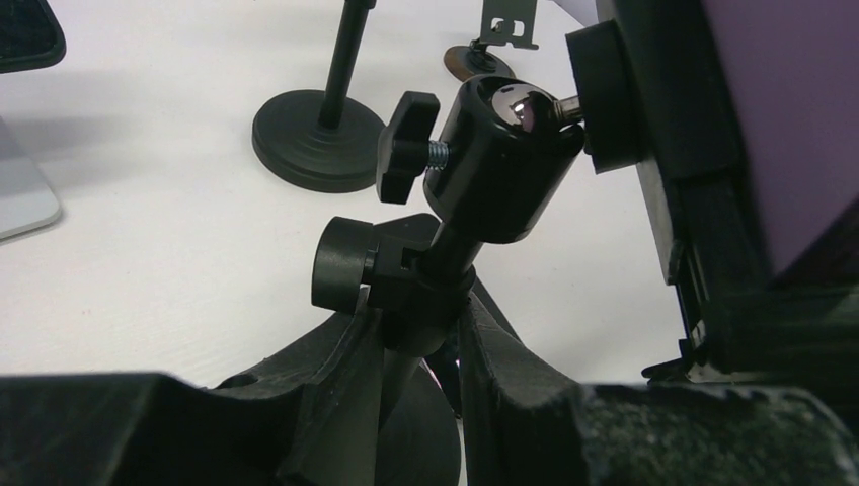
Prompt: You're trying to reach the black stand at pixel x=317, y=131. Move left or right?
Response: left

Prompt: How far left/right must the TCP travel to sit in line with the phone, in inches? Leave out the unit. Count left as positive.
Response: 8

Prompt: Is the phone beyond where the jaws end up after a 11 in advance along their pointing direction? Write 1 for yes and 0 for no.
Response: 0

Prompt: Along the approach direction, how far must the gripper still advance to reach the black stand at pixel x=317, y=131, in inches? Leave out the unit.
Response: 8

